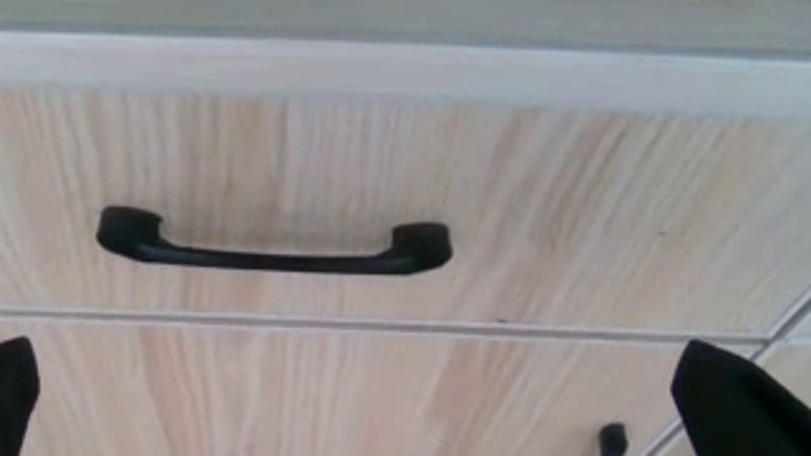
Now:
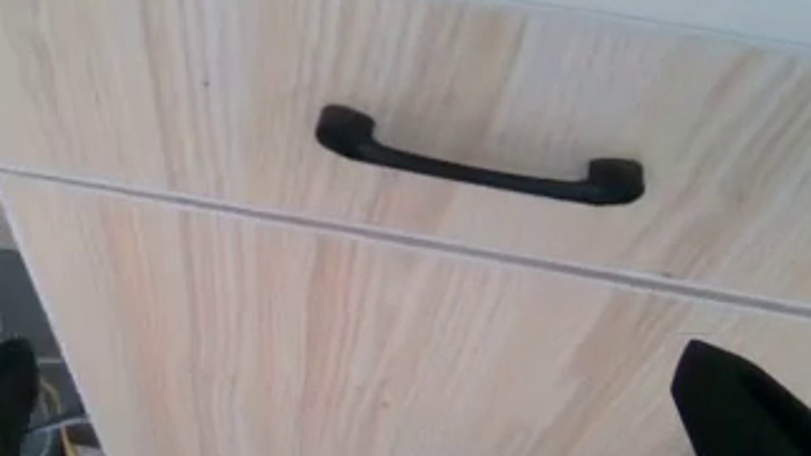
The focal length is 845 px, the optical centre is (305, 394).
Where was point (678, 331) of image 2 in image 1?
[527, 368]
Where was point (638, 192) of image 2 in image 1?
[447, 255]
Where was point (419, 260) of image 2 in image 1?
[250, 336]
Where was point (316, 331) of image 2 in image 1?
[167, 411]
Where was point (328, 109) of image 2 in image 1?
[107, 211]
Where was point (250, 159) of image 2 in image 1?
[43, 265]
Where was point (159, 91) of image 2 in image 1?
out of view
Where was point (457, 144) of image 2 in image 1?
[252, 228]
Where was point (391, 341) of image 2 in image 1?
[246, 410]
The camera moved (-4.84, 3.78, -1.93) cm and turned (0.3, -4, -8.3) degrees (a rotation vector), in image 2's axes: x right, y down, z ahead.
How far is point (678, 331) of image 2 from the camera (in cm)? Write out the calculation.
Match in image 1: (527, 368)
Lens distortion: small
With the camera's turn undone = (527, 368) rotated by (-0.3, 4, 8.3) degrees = (592, 409)
Parallax in x = 592 − 678 = -86 px
Pixels from centre = 592 − 305 = 287 px
Depth = (focal length × move right − pixels from centre × move ahead) / parallax = (845 × (-4.84) − 287 × (-1.93)) / (-86) = (-4089.8 − (-553.91)) / (-86) = -3535.89 / (-86) = 41.1 cm
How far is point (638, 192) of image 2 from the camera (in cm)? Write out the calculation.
Match in image 1: (447, 255)
Lens distortion: small
With the camera's turn undone = (447, 255) rotated by (-0.3, 4, 8.3) degrees = (527, 284)
Parallax in x = 527 − 638 = -111 px
Pixels from centre = 527 − 305 = 222 px
Depth = (focal length × move right − pixels from centre × move ahead) / parallax = (845 × (-4.84) − 222 × (-1.93)) / (-111) = (-4089.8 − (-428.46)) / (-111) = -3661.34 / (-111) = 33.0 cm
